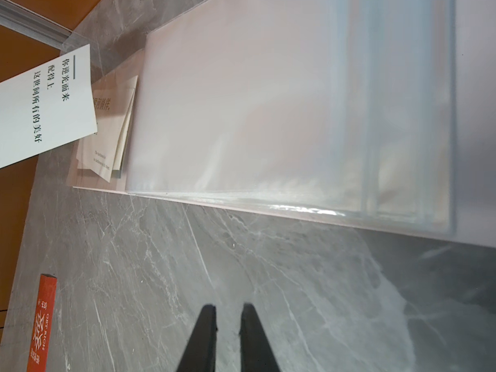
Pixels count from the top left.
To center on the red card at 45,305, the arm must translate left.
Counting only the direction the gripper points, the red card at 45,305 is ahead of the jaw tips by 0.214 m.
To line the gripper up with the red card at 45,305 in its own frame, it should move 0.274 m to the left and 0.274 m down.
